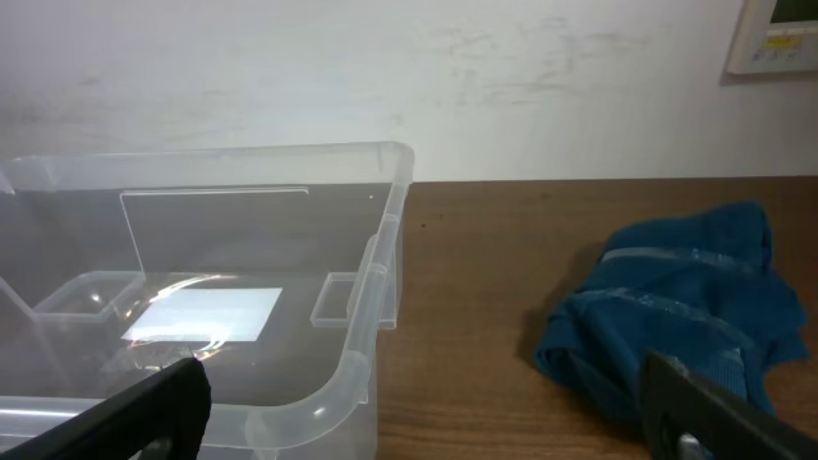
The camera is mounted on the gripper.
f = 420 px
Would you say the container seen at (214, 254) is left or right of the gripper?
left
What is the Euclidean distance from the gripper fingertips to the teal garment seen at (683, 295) in m?
0.270
how far do I still have to push forward to be even with the container
Answer in m.
0.293
